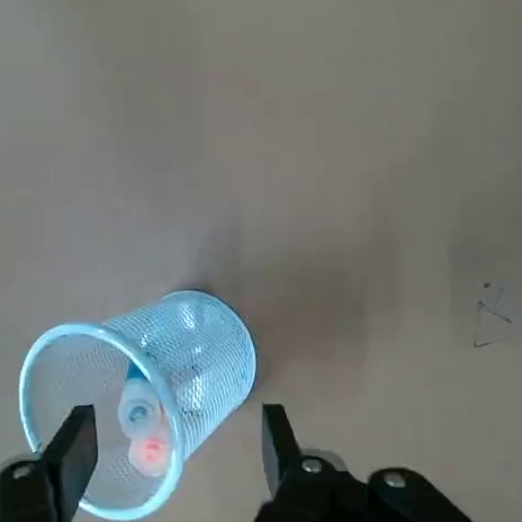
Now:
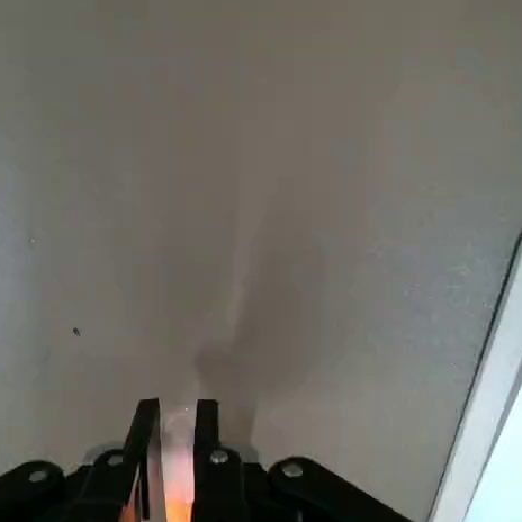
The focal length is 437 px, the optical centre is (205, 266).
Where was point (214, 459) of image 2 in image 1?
on the gripper
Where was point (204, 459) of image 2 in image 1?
on the gripper
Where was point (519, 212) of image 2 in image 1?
out of view
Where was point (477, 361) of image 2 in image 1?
out of view
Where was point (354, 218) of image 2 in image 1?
out of view
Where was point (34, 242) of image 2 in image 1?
out of view
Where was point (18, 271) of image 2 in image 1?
out of view
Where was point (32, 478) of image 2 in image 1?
on the gripper
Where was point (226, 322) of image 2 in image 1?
out of view
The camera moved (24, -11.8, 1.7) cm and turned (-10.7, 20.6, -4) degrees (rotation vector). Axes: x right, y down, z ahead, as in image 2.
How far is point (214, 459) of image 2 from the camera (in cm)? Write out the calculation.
In image 1: it moves with the camera, so can't triangulate
Estimated depth ≈ 10.7 cm
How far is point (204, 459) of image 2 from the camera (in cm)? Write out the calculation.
In image 1: it moves with the camera, so can't triangulate
Estimated depth ≈ 10.9 cm
